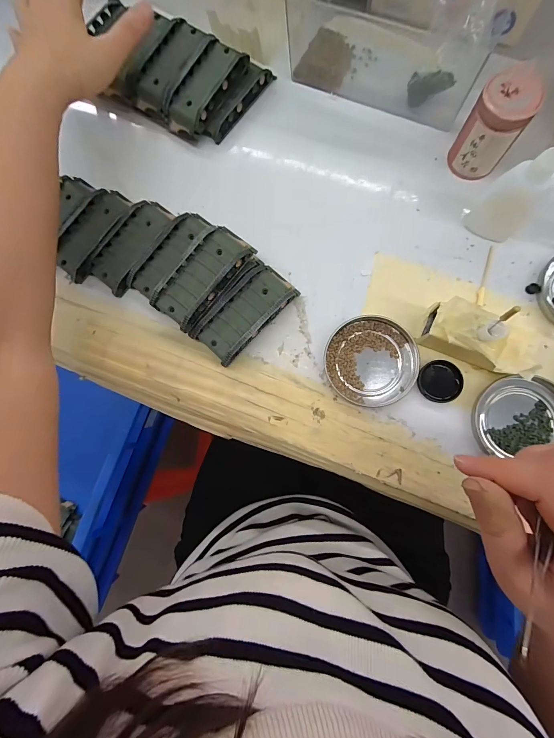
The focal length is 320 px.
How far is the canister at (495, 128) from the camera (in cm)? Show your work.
Endpoints: (534, 65), (453, 174)
Real size: about 11.6 cm
Size in pixels = sqrt((534 - 453)^2 + (174 - 65)^2) = 136 px
Distance from the camera = focal length * real size / size in pixels = 320 * 11.6 / 136 = 27.3 cm
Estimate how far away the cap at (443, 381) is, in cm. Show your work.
Endpoints: (416, 381), (463, 381)
Real size: about 4.1 cm
Size in pixels = 463 - 416 = 47 px
Distance from the camera = focal length * real size / size in pixels = 320 * 4.1 / 47 = 27.9 cm
